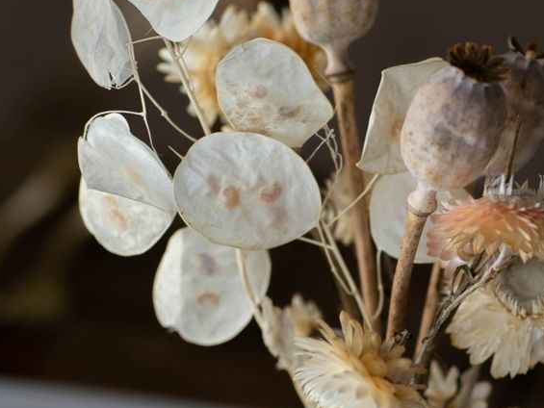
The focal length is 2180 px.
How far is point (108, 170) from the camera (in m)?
0.57
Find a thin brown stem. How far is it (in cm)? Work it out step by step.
Pixel: (355, 191)
Edges: (342, 73), (375, 330)
Size in pixels = √((375 − 342)² + (330 − 73)²) = 259 px
Actual size ≈ 7.2 cm
Depth = focal length × actual size / size in pixels = 2180 × 7.2 / 259 = 60.6 cm
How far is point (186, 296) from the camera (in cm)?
64.2
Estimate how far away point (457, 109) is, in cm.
53.4
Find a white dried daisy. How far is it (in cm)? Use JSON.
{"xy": [539, 310], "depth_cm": 56.4}
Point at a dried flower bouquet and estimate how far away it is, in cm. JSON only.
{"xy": [361, 194], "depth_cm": 59.2}
